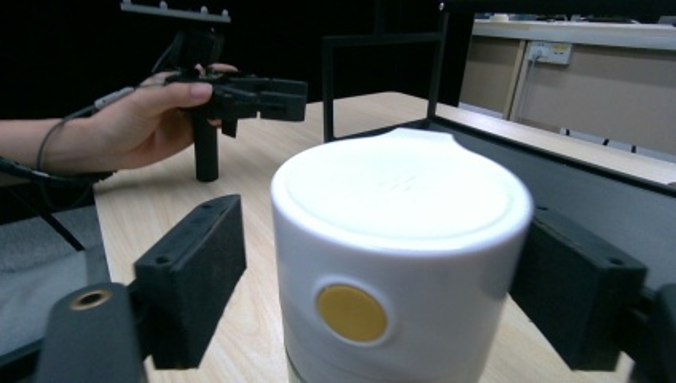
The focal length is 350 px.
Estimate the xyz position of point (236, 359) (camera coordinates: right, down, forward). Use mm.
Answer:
(-46, 76, 157)

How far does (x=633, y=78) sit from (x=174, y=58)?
142.5 cm

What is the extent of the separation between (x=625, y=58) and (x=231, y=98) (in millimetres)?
1403

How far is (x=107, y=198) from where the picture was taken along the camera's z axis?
0.286 meters

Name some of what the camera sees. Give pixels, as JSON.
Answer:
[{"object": "white-lidded jar", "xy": [404, 264]}]

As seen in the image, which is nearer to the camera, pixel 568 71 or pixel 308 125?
pixel 308 125

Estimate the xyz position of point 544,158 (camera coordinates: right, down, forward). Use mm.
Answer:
(209, -33, 349)

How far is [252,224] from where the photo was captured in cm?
25.6

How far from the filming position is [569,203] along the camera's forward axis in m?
0.267

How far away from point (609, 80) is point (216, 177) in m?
1.420

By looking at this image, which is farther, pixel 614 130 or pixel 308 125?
pixel 614 130

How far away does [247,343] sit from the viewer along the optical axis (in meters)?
0.164

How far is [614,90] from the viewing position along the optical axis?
3.908ft

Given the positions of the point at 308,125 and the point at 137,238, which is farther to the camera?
the point at 308,125

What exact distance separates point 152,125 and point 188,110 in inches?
1.24

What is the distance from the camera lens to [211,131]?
30.5cm

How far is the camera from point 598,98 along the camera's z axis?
1.236 metres

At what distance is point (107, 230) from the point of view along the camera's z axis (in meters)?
0.242
